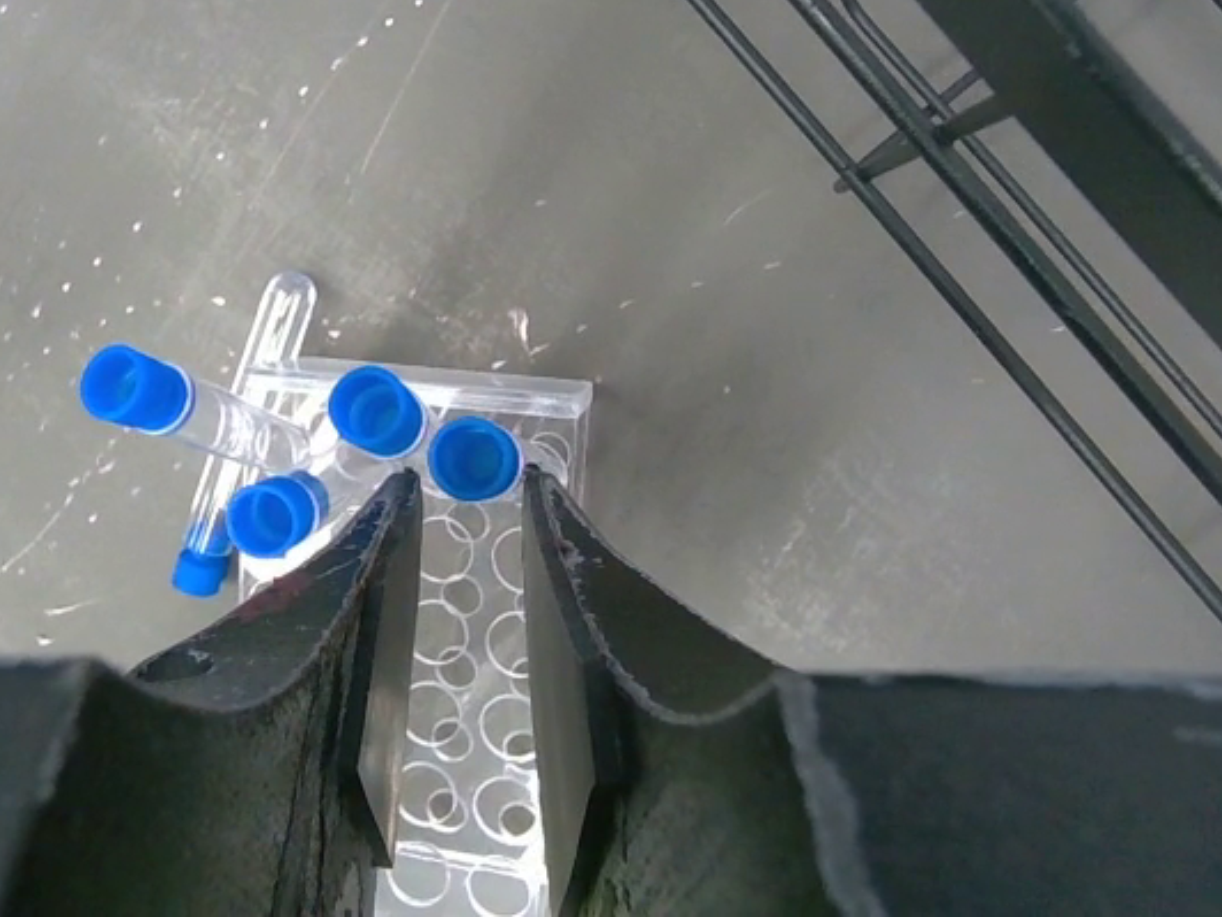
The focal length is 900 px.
A gripper closing on the blue cap @ 472,456 needs an opening of about 1.3 cm.
The blue cap @ 472,456 and the rack @ 1048,67 sit about 8.7 cm from each other.
Measured from the camera, the blue cap @ 472,456 is 13.1 cm away.
The rack @ 1048,67 appears at a camera distance of 6.3 cm.
